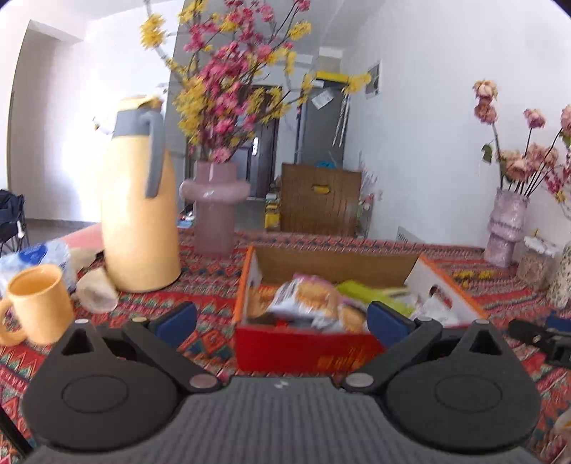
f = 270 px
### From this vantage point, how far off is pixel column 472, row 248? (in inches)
30.4 inches

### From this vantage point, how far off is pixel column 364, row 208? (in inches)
84.9 inches

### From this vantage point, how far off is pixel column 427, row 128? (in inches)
51.0 inches

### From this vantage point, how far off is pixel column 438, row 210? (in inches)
48.1 inches

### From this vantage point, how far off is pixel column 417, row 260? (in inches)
18.5 inches

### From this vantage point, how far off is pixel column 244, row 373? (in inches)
10.5 inches

